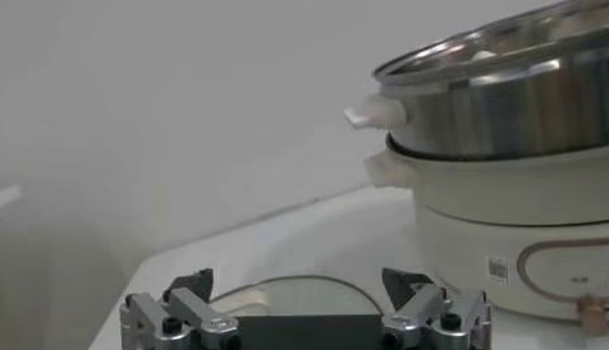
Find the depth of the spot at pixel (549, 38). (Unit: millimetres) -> Around 492 mm
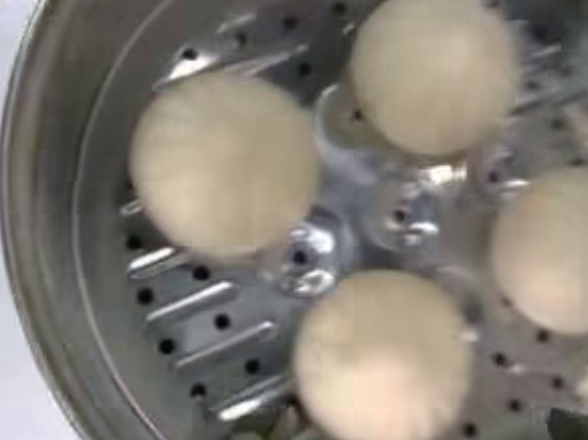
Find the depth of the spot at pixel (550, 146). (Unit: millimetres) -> Around 309 mm
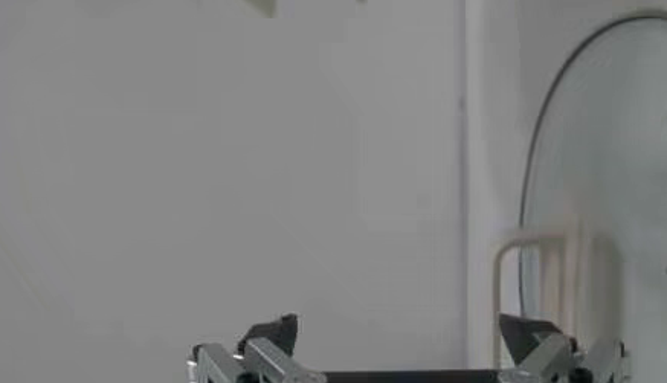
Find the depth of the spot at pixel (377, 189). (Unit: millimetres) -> Around 623 mm
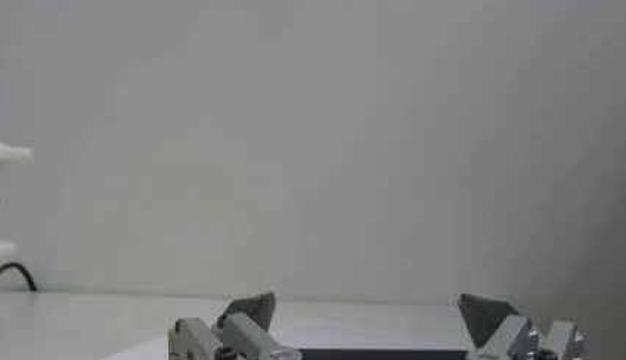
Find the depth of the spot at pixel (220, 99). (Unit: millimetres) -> Around 619 mm
